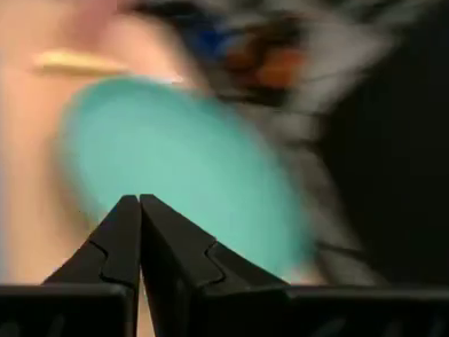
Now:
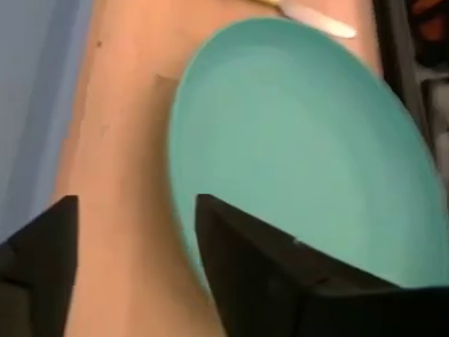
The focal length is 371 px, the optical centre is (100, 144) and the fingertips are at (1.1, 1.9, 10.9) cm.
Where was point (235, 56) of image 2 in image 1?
[102, 109]
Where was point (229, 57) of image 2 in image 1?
[98, 111]
